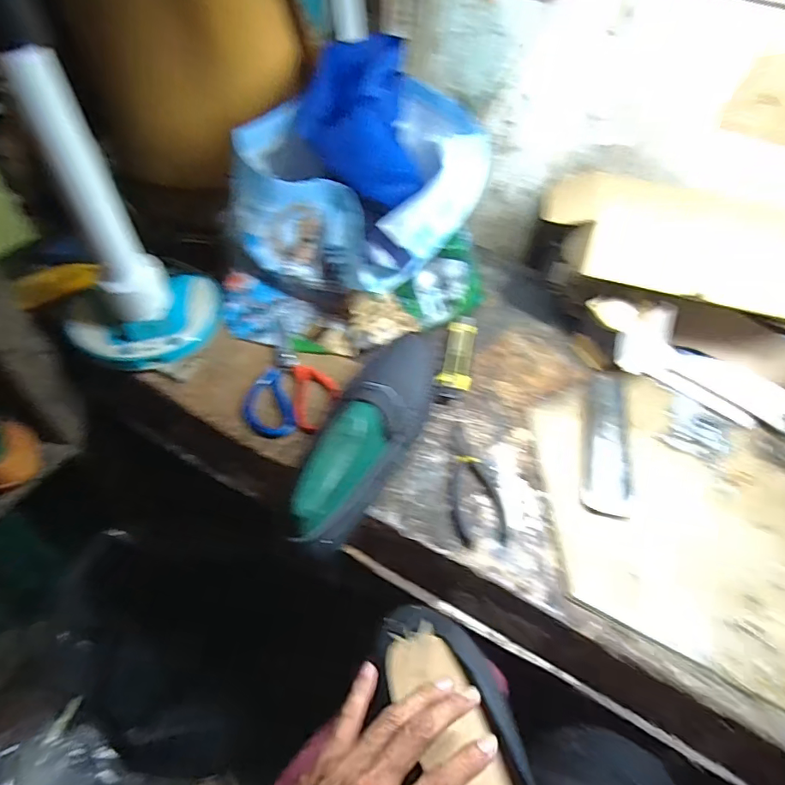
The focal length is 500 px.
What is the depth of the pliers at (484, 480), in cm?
56.3
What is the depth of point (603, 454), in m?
0.598
